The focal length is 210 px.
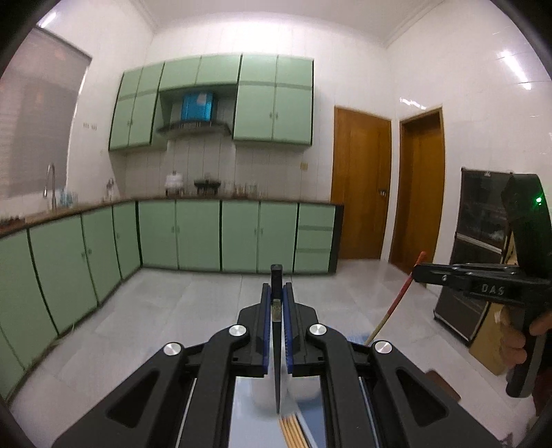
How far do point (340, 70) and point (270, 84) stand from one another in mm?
1261

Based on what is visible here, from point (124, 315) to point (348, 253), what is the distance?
104.64 inches

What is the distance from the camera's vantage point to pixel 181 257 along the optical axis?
2.030 metres

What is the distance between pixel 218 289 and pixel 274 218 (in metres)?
0.839

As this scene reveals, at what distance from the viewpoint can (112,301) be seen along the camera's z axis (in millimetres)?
1306

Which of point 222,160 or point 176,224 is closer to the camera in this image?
point 176,224

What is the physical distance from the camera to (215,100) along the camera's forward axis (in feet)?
6.645

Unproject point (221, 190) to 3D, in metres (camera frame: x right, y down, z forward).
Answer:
(-0.580, -0.466, 2.169)

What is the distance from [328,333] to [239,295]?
175.5cm

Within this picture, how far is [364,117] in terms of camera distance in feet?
7.724

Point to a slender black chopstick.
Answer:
(277,352)

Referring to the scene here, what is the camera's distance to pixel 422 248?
2143 mm

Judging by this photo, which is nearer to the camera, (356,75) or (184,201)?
(184,201)

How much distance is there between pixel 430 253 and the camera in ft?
6.462

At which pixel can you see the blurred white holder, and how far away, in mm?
[286,389], 323 mm

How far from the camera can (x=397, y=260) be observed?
2.659 meters

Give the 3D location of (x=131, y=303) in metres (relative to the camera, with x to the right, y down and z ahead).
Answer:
(-1.176, 0.560, 1.357)

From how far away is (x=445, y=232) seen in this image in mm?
1654

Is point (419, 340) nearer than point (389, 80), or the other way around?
point (419, 340)
